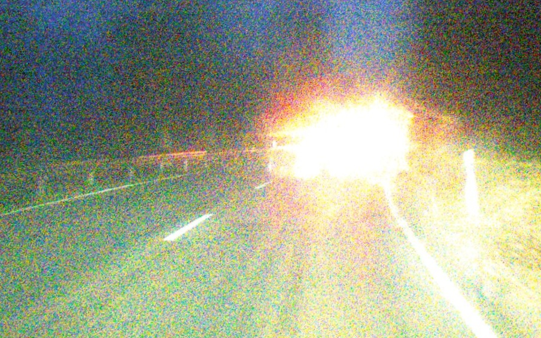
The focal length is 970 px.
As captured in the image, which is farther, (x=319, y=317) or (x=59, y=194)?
(x=59, y=194)

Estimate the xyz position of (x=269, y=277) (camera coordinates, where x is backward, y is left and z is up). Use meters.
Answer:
(-10.25, 0.01, -1.09)

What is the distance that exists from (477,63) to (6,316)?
1608 inches

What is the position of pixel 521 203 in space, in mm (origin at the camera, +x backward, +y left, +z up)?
(-14909, -3917, -521)

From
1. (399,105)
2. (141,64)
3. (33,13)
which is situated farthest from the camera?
(141,64)

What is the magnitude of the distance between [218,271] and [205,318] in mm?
2612

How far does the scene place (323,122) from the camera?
31330 millimetres

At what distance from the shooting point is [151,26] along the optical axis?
4629cm

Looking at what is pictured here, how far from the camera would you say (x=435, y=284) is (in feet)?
31.8

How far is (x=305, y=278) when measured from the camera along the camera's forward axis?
10.0 m

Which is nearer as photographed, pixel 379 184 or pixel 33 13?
pixel 33 13

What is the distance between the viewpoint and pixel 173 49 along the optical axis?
46886mm

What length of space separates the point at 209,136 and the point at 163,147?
13510 millimetres

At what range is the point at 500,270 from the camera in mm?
9605

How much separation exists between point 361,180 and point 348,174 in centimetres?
48

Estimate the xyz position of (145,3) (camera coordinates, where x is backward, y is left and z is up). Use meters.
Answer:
(-46.43, 5.95, 7.54)

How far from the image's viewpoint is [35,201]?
21581 mm

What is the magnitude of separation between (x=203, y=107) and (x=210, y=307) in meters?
52.1

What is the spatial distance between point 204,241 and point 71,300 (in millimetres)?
4648

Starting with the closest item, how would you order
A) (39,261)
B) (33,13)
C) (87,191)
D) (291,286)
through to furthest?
1. (291,286)
2. (39,261)
3. (87,191)
4. (33,13)

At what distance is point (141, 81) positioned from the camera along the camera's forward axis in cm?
4643

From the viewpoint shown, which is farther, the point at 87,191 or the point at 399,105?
the point at 399,105

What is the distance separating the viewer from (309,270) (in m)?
10.9
